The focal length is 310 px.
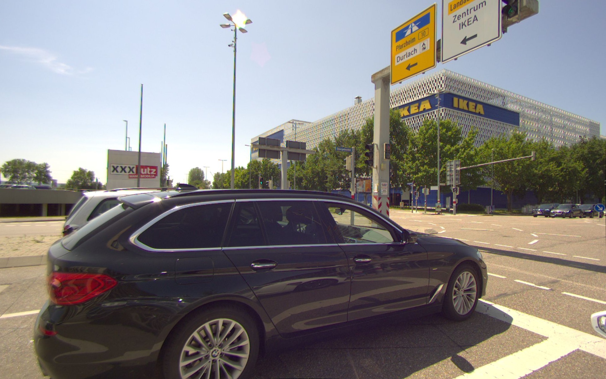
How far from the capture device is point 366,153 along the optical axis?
11329 mm

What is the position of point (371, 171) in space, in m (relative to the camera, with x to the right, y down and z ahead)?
(2.45, -0.73, 11.48)

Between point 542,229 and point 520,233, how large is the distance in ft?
9.35

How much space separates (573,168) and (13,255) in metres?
75.0

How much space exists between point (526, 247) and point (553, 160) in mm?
66401

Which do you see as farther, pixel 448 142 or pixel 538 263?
pixel 448 142

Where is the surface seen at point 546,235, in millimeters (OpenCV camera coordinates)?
(9117, 1587, 11724)

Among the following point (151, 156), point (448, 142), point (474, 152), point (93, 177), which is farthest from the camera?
point (448, 142)

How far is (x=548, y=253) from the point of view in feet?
25.6

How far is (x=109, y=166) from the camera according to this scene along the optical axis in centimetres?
3226

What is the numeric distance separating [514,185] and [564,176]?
291 inches

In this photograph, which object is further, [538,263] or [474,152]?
[474,152]

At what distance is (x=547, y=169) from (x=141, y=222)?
6411 centimetres

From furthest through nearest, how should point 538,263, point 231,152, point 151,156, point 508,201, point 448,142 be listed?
point 508,201 → point 448,142 → point 151,156 → point 231,152 → point 538,263

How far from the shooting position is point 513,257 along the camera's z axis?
284 inches

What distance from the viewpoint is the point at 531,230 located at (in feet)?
44.5

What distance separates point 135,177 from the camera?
33247 millimetres

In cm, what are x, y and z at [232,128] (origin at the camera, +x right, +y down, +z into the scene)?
(-546, -458, 2324)

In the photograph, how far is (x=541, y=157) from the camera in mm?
55235

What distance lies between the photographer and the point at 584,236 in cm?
1142

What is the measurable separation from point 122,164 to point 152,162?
283cm

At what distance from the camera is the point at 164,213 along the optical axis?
2.20 m

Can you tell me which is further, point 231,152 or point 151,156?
point 151,156
